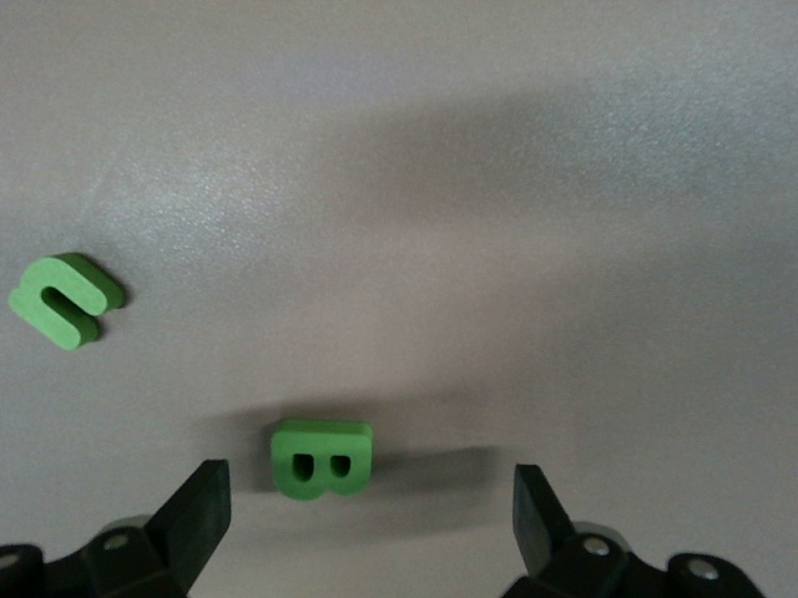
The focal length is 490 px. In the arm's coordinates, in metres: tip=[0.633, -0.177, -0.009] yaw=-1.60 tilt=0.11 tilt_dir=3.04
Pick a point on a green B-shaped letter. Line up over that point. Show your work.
Green B-shaped letter: pixel (321, 456)
Going straight down, the gripper lands at: (372, 486)
Gap right in the picture ≈ -0.015 m
Gap up in the picture ≈ 0.020 m
Picture right, in the arm's axes = (cos(yaw), sin(yaw)) = (cos(-1.60), sin(-1.60)) = (-0.029, -1.000)
Picture up, in the arm's axes = (-sin(yaw), cos(yaw)) = (1.000, -0.029)
Move = gap right × picture right + gap up × picture up = -0.015 × (-0.029, -1.000) + 0.020 × (1.000, -0.029) = (0.020, 0.014) m
Target = tip + move = (0.633, -0.177) + (0.020, 0.014) = (0.653, -0.163) m
Length of the move = √(0.020² + 0.014²) = 0.024 m
Lined up before moving (within 0.02 m)? 0.024 ≥ 0.02, so no
